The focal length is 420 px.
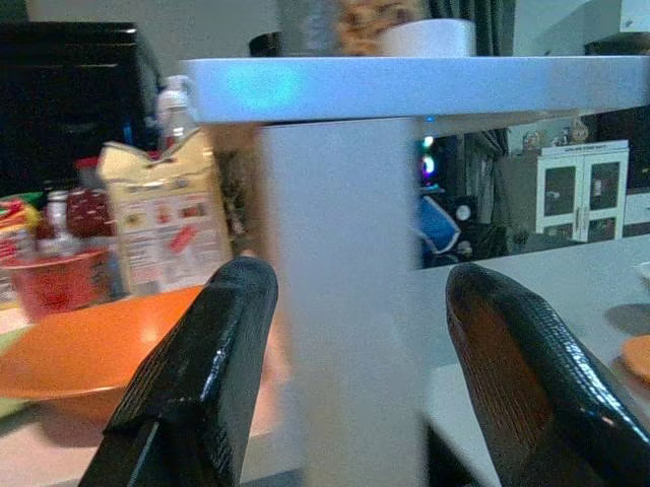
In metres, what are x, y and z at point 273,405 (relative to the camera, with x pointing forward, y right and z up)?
(0.249, -0.033, -0.100)

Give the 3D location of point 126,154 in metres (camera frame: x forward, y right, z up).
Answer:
(0.558, -0.275, 0.118)

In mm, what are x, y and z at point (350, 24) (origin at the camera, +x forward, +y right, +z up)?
(432, 23, 228)

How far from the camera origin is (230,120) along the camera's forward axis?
232 mm

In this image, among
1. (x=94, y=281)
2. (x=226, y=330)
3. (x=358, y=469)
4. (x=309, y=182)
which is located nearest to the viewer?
(x=226, y=330)

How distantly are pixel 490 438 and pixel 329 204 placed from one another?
170 mm

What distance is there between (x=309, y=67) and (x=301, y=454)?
0.24 meters

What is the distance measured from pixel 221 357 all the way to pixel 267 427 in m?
0.21

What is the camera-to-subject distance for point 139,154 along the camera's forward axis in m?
0.56

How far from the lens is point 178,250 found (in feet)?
1.80

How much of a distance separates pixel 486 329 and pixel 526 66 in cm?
26.2

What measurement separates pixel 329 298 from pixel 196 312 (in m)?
0.18

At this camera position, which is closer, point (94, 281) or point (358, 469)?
point (358, 469)

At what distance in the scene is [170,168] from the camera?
549 millimetres

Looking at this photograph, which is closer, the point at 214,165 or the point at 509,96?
the point at 509,96

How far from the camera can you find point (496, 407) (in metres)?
0.08

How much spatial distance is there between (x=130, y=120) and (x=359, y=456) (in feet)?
2.61

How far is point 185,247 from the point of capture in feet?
1.81

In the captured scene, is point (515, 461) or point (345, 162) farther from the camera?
point (345, 162)

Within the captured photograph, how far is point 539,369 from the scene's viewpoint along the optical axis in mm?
62

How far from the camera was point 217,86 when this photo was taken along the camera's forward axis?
22.5 cm

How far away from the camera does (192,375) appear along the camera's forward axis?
61 millimetres

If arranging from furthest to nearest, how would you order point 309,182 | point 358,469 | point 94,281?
point 94,281, point 358,469, point 309,182
